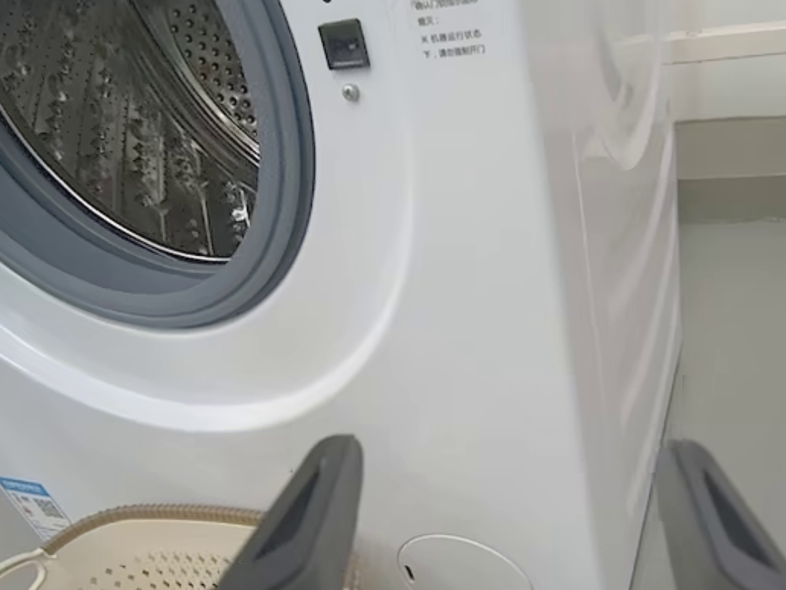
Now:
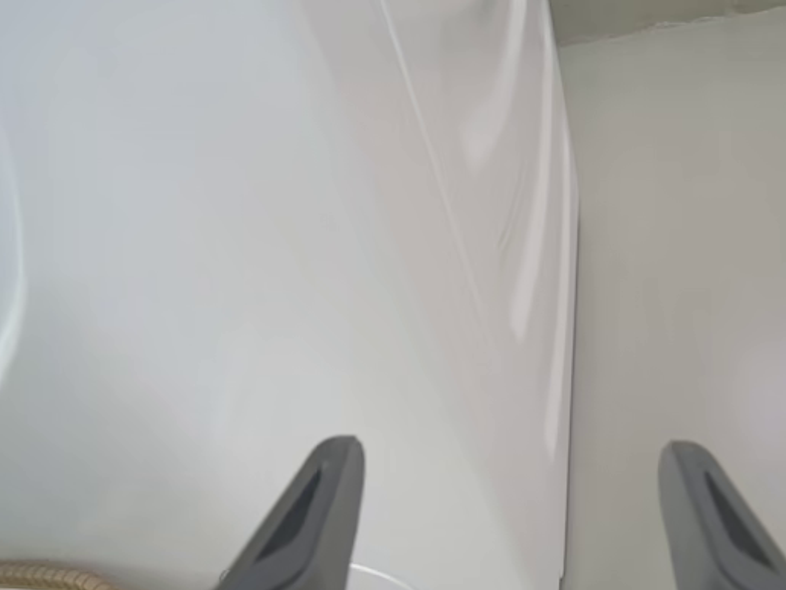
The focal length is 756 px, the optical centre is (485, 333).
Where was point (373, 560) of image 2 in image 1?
[502, 550]
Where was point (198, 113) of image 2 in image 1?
[497, 278]
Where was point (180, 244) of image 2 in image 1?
[465, 334]
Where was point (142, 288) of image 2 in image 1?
[436, 353]
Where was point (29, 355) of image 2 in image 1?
[357, 379]
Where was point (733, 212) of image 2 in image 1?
out of view
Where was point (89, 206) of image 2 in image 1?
[427, 309]
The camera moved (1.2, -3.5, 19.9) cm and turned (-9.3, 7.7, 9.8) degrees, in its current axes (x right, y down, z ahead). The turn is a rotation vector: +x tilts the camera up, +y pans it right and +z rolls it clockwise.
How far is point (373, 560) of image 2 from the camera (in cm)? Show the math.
Match in image 1: (502, 550)
Lens distortion: small
Without the rotation = (502, 550) rotated by (9.3, -7.7, -9.8) degrees = (427, 426)
Parallax in y = 426 − 560 = -134 px
Pixels from centre = 426 − 333 = 93 px
Depth = (focal length × move down − pixels from centre × move ahead) ÷ parallax = (756 × (-3.5) − 93 × 19.9) ÷ (-134) = (-2646 − 1850.7) ÷ (-134) = -4496.7 ÷ (-134) = 33.6 cm
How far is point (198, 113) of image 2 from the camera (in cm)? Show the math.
Match in image 1: (497, 278)
Lens distortion: small
Without the rotation = (497, 278) rotated by (9.3, -7.7, -9.8) degrees = (374, 159)
Parallax in x = 374 − 198 = 176 px
Pixels from centre = 374 − 485 = -111 px
Depth = (focal length × move right − pixels from centre × move ahead) ÷ parallax = (756 × 1.2 − (-111) × 19.9) ÷ 176 = (907.2 − (-2208.9)) ÷ 176 = 3116.1 ÷ 176 = 17.7 cm
